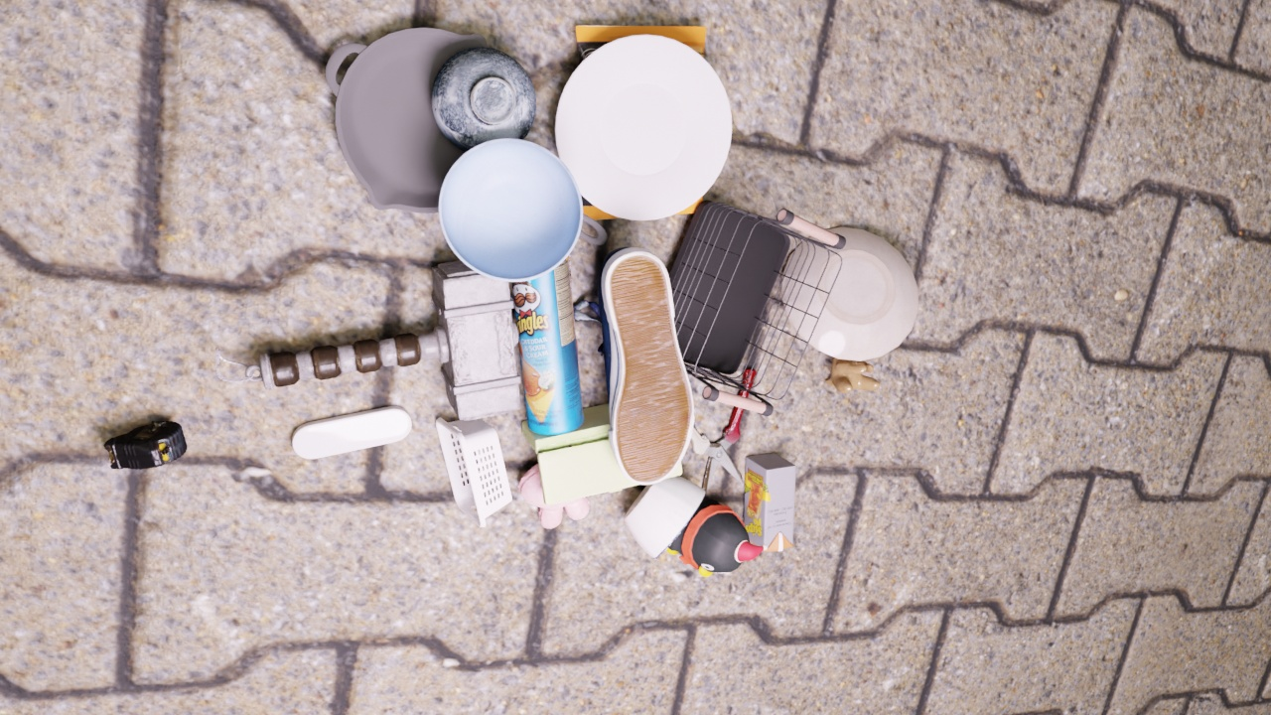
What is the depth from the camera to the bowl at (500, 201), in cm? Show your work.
Edge pixels: (437, 209), (581, 209)
True size across the view ≈ 15.6 cm
Size in the image = 581 - 437 = 144 px
Focal length ≈ 910 px
Depth = focal length · true size / size in the image = 910 · 15.6 / 144 = 98.6 cm
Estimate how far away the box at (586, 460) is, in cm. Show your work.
Edge pixels: (546, 504), (636, 481)
True size across the view ≈ 11.8 cm
Size in the image = √((636 - 546)² + (504 - 481)²) = 93 px
Depth = focal length · true size / size in the image = 910 · 11.8 / 93 = 115.5 cm
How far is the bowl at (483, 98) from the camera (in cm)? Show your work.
Edge pixels: (430, 99), (536, 99)
True size across the view ≈ 11.2 cm
Size in the image = 536 - 430 = 106 px
Depth = focal length · true size / size in the image = 910 · 11.2 / 106 = 96.2 cm
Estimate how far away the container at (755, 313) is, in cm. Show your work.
Edge pixels: (773, 219), (707, 384)
True size across the view ≈ 22.3 cm
Size in the image = √((773 - 707)² + (384 - 219)²) = 178 px
Depth = focal length · true size / size in the image = 910 · 22.3 / 178 = 114.0 cm
